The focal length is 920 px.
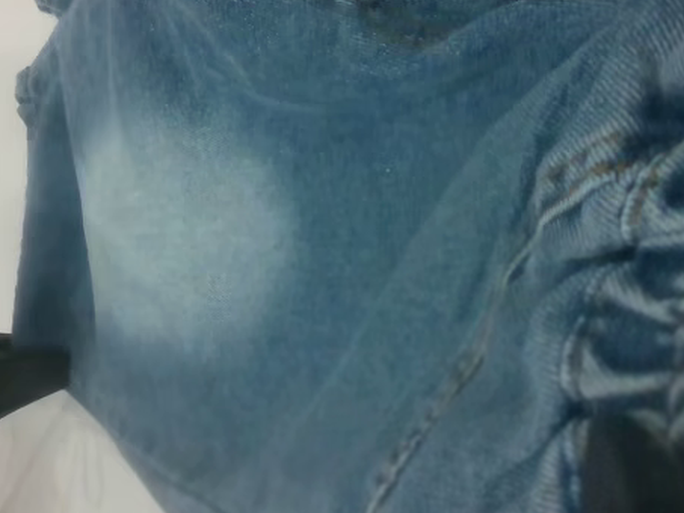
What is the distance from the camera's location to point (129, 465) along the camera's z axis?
0.434 metres

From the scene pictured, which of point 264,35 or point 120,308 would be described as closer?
point 264,35

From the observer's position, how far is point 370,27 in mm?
258

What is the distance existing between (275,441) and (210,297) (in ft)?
0.207

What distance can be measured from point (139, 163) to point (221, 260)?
0.058 m

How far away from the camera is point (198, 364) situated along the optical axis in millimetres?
370

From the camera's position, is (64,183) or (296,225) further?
(64,183)

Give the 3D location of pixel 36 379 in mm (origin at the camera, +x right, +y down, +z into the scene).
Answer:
(-155, 63, 469)

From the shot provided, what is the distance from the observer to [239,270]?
34.2 cm

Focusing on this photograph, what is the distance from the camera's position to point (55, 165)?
46.0 cm

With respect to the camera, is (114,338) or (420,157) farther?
(114,338)

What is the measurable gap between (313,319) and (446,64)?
4.21 inches

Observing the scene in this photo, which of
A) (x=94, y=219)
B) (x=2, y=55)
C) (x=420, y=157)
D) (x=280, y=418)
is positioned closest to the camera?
(x=420, y=157)

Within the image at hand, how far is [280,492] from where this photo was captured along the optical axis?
324 millimetres

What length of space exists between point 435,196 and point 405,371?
52 millimetres

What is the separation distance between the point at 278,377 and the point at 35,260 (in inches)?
8.38

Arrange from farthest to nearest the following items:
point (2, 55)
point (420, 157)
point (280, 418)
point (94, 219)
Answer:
point (2, 55), point (94, 219), point (280, 418), point (420, 157)

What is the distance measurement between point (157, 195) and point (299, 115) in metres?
0.095

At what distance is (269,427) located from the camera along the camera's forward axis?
0.334 metres

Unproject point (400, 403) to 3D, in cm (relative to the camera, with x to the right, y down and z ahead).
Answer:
(1.7, 4.3, 27.3)

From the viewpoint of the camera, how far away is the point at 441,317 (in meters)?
0.259

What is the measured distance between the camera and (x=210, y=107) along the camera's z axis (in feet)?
1.089

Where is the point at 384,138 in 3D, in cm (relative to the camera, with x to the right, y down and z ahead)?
(1.3, -3.5, 27.4)
